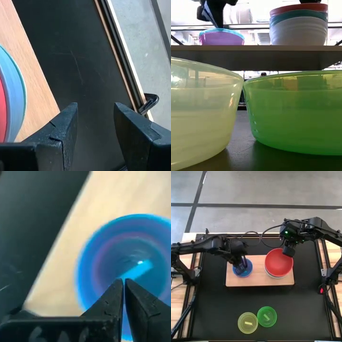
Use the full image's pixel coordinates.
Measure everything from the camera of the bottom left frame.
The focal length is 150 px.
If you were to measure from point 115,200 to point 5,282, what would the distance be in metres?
0.302

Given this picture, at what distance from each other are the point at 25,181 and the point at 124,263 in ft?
1.002

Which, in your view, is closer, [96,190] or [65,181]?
[96,190]

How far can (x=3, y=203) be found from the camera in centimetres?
36.3

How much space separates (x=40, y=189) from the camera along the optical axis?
13.77 inches

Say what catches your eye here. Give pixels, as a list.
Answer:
- cyan bowl (165, 251)

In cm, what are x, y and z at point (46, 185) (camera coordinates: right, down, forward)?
(-8.2, -15.2, 34.8)

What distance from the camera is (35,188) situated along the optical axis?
0.351 metres

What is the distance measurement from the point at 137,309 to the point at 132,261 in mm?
105

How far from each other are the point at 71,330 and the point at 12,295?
36.8 centimetres

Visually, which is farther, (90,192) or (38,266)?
(38,266)

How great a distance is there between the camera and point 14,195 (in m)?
0.359

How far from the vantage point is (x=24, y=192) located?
35.5cm

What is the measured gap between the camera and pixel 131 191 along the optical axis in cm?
18.1

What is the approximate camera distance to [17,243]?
35.9 centimetres

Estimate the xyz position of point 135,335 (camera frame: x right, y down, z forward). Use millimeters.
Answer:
(25, 39, 74)

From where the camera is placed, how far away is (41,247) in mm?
351

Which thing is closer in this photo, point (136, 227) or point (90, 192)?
point (136, 227)
